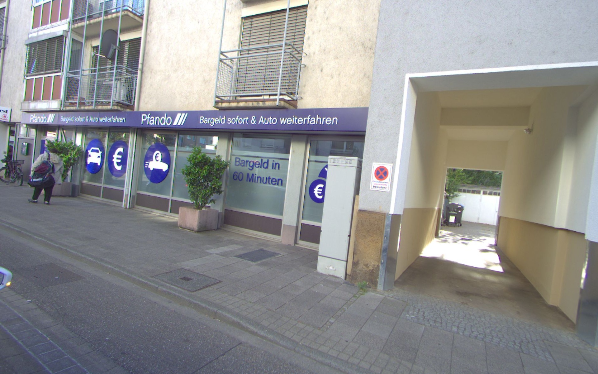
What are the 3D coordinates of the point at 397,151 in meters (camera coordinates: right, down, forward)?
(1.43, -0.63, 4.53)

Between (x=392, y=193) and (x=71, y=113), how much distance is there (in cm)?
1139

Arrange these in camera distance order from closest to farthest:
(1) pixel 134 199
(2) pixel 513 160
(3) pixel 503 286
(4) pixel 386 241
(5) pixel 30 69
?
(4) pixel 386 241
(3) pixel 503 286
(1) pixel 134 199
(2) pixel 513 160
(5) pixel 30 69

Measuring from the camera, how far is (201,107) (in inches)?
331

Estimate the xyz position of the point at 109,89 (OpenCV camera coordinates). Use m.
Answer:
(-5.98, -3.19, 9.64)

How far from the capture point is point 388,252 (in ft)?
14.8

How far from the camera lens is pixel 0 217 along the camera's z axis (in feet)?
22.2

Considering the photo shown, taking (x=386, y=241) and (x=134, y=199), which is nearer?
(x=386, y=241)

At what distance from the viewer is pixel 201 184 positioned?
24.2ft

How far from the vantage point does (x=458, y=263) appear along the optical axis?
7.67 metres

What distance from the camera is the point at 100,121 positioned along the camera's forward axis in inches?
384

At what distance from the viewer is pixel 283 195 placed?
7202 mm

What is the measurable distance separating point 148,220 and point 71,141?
5160 mm

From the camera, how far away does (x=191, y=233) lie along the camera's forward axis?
713 cm

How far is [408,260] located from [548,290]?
7.46ft

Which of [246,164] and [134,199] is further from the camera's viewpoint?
[134,199]

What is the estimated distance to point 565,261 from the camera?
4.89 meters

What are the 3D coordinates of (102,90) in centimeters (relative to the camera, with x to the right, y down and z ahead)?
(-624, -318, 967)

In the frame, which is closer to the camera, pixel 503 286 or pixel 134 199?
pixel 503 286

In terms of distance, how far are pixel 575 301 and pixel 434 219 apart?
7.07 meters

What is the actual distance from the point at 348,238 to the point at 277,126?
9.88 ft

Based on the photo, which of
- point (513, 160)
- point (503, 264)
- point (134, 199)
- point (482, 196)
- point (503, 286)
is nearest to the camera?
point (503, 286)

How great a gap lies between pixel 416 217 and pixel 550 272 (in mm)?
2397
